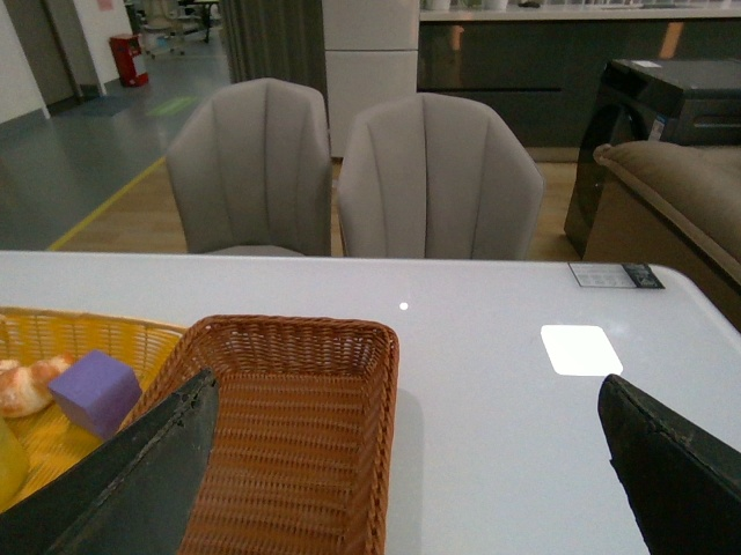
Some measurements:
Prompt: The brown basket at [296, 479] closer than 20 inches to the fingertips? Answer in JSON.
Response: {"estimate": true}

